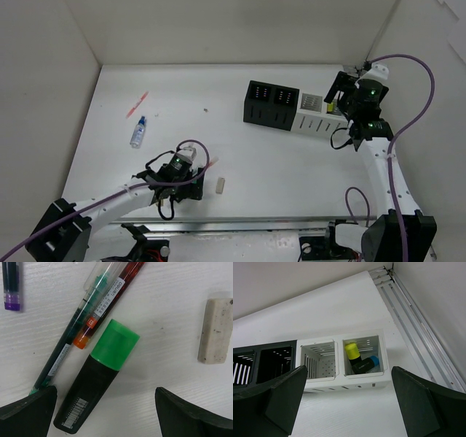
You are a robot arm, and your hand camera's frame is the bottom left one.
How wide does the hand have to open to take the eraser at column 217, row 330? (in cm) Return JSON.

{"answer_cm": 2.3}

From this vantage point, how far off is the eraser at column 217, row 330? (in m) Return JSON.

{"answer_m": 0.139}

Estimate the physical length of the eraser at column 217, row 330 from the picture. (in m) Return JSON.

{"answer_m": 0.054}

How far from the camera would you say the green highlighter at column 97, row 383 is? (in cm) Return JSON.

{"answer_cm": 13.8}

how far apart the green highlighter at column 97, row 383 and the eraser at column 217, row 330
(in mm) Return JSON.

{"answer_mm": 106}

